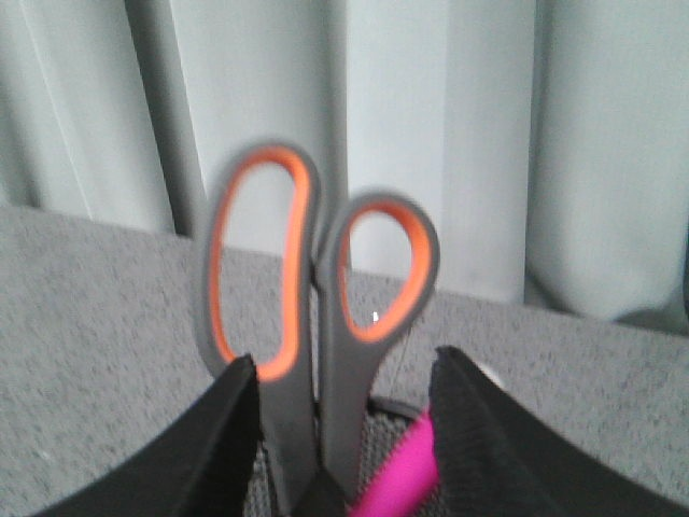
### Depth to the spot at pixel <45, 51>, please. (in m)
0.372 metres

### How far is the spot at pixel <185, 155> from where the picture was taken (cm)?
43.0 centimetres

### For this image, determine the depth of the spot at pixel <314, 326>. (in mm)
173 millimetres

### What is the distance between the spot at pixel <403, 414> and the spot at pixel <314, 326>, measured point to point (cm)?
4.0 centimetres

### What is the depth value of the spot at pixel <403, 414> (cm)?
17.1 centimetres

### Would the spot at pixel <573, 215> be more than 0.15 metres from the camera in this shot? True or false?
True

